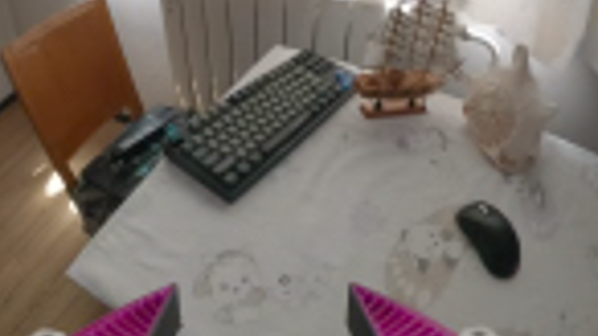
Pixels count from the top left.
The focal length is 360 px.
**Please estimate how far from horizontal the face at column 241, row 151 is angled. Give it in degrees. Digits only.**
7

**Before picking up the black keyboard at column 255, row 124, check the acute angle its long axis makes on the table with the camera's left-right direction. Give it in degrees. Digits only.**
56

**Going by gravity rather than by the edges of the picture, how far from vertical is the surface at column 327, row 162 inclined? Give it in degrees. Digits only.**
90

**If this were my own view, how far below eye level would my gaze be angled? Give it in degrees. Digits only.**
46

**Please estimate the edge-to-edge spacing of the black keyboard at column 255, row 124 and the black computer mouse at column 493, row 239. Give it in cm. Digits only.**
24.8

